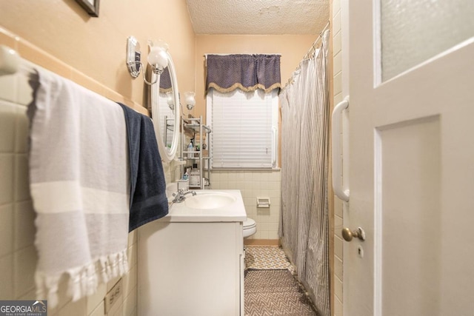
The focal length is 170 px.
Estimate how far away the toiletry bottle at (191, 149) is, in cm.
181.2
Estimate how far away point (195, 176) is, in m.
1.738
